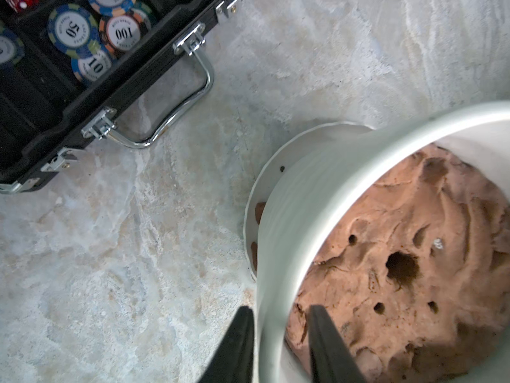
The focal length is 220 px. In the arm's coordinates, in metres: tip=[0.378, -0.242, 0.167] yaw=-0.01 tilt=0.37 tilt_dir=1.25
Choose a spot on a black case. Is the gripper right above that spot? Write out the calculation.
Black case: at (38, 107)
Going straight down, the gripper lands at: (282, 315)
Error right in the picture ≈ -0.199 m
Error up in the picture ≈ 0.110 m
Picture right, in the arm's axes = (cos(yaw), sin(yaw)) = (cos(-0.01), sin(-0.01)) = (1.000, -0.010)
Picture up, in the arm's axes = (-sin(yaw), cos(yaw)) = (0.010, 1.000)
Move = error right × picture right + error up × picture up = -0.199 × (1.000, -0.010) + 0.110 × (0.010, 1.000) = (-0.198, 0.112) m
Target = tip + move = (0.378, -0.242) + (-0.198, 0.112) = (0.180, -0.130) m
Distance to move = √((-0.198)² + 0.112²) = 0.227 m
Lined up (within 0.02 m)? 0.227 ≥ 0.02, so no
